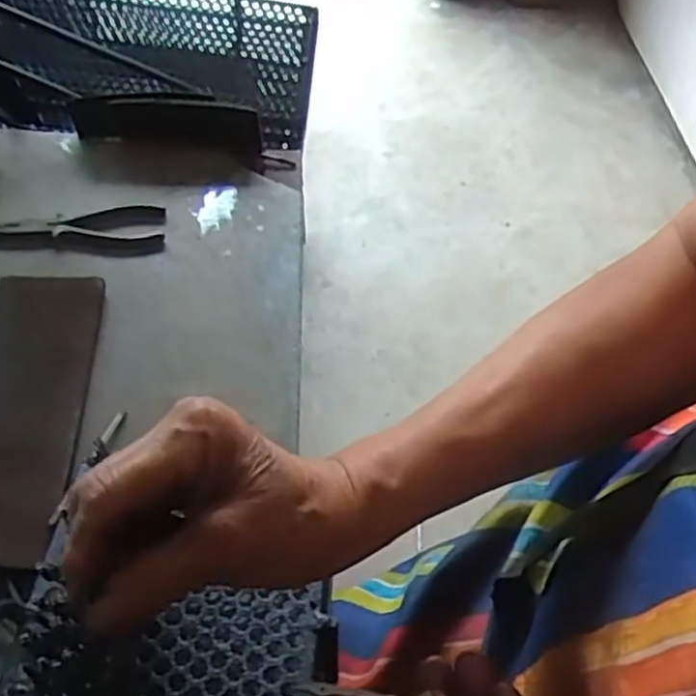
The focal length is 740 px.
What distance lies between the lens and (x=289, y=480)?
0.930 ft

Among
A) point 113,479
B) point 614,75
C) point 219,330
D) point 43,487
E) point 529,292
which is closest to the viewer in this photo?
point 113,479

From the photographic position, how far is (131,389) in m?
0.55

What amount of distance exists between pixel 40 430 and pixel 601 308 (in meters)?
0.39

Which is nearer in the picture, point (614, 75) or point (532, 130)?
point (532, 130)

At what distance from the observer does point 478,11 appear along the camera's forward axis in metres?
2.07

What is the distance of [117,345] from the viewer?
1.913ft

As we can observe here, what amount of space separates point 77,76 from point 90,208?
20.4 cm

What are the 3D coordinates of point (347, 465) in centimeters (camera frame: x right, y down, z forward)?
(0.0, 5.0, 31.5)

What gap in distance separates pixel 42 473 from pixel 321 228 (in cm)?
99.8

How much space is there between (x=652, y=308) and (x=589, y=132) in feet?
4.81

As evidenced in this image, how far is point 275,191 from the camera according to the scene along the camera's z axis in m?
0.70

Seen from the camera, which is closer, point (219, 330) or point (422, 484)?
point (422, 484)

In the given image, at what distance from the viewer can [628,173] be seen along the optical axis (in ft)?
5.11

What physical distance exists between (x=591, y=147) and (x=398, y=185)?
43.3cm

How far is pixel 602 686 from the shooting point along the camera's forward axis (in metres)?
0.29

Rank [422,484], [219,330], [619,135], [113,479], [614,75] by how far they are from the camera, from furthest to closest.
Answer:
[614,75] → [619,135] → [219,330] → [422,484] → [113,479]

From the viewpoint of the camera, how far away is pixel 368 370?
1.24 metres

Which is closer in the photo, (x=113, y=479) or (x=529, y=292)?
(x=113, y=479)

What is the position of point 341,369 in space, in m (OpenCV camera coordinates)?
(-0.011, 0.036, 1.230)

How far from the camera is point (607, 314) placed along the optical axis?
1.097ft

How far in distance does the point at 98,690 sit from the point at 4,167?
54.2 cm

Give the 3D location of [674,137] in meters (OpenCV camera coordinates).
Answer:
(0.719, -0.464, 1.667)
